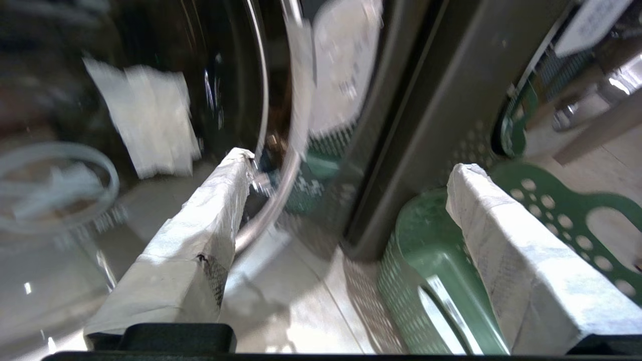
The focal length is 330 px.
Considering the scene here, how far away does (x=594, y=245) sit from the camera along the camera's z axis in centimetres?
46.1

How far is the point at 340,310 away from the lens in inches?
25.62

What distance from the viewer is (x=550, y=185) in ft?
1.61

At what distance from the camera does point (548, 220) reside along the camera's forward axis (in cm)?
50.0

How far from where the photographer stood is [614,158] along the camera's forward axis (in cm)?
101.0

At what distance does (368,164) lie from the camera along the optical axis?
15.57 inches

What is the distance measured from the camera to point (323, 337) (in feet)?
2.03

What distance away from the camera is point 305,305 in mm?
647
